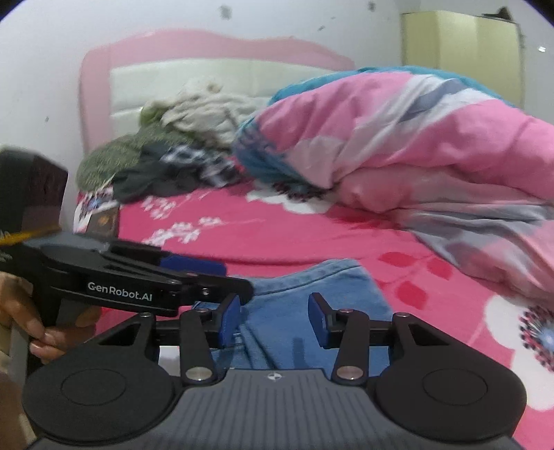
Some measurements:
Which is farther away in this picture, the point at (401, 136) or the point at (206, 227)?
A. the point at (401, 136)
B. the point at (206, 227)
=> B
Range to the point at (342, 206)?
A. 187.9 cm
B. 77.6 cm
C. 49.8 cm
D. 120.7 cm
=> C
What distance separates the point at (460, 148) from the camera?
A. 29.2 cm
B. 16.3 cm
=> A
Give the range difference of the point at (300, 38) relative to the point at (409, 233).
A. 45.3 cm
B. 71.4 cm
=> B
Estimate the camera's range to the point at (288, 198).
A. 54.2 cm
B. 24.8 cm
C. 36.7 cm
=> A
